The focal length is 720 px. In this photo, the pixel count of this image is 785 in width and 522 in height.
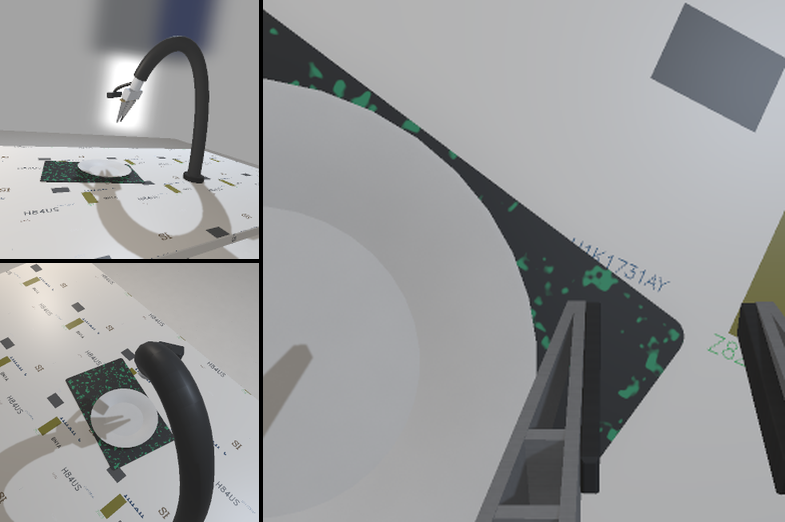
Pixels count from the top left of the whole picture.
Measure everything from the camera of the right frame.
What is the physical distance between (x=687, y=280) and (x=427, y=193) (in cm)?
11.8

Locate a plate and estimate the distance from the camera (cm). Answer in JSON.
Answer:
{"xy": [316, 315], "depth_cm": 29.5}

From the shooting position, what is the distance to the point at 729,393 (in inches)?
12.52

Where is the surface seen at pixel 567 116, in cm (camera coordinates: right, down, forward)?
(1.8, -6.1, 30.2)

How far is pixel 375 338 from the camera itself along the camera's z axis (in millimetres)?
298

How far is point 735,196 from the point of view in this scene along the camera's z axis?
31.0 cm

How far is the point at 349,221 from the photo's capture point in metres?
0.291

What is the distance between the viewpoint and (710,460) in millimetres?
320

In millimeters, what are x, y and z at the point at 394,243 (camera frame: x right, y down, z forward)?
(-51, -7, 291)

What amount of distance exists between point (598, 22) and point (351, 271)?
0.144 metres

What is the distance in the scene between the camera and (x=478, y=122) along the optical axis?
30.0 cm

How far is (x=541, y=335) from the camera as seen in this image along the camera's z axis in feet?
1.006

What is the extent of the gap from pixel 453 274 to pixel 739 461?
15.6 cm

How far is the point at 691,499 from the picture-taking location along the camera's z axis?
32.1 cm
